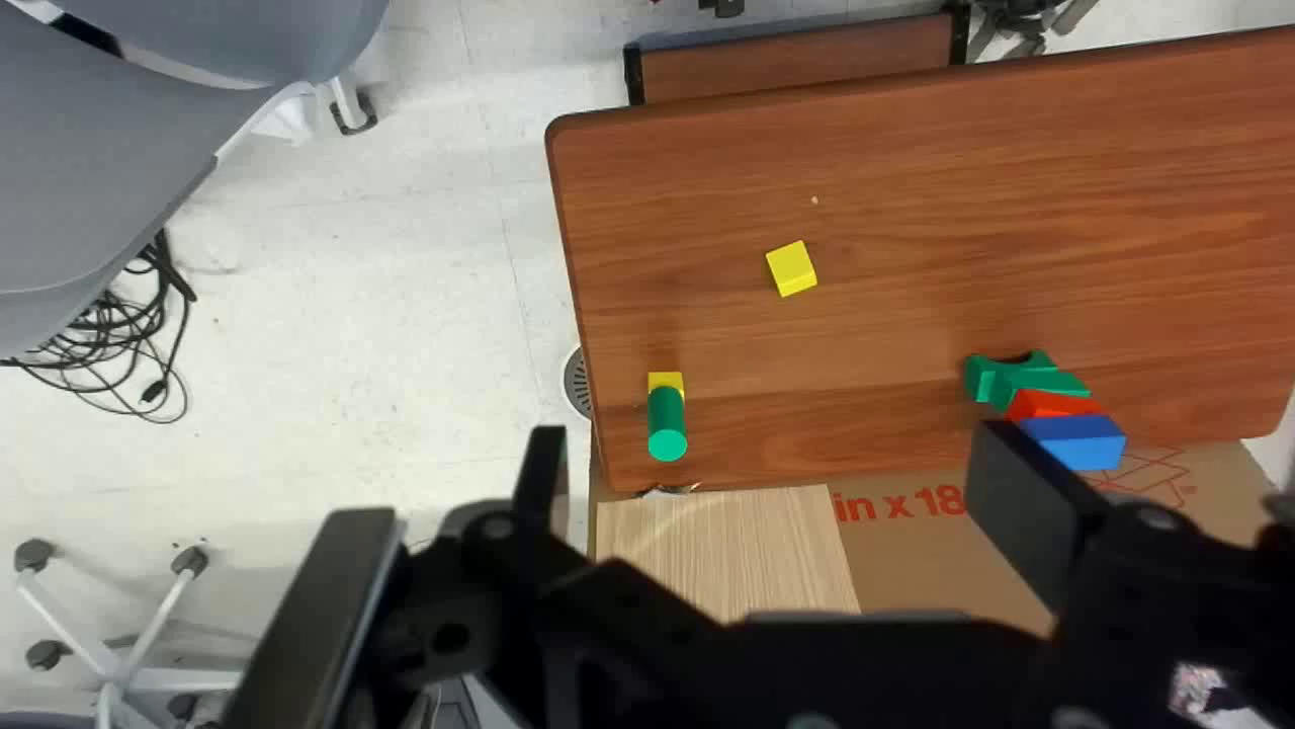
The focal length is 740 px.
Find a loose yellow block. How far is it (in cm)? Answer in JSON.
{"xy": [792, 267], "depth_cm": 57.1}
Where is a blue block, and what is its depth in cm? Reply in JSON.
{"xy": [1077, 447], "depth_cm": 54.5}
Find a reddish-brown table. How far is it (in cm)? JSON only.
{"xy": [1012, 204], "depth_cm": 55.3}
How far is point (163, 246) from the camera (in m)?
1.413
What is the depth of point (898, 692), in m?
0.083
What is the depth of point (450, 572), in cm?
11.1
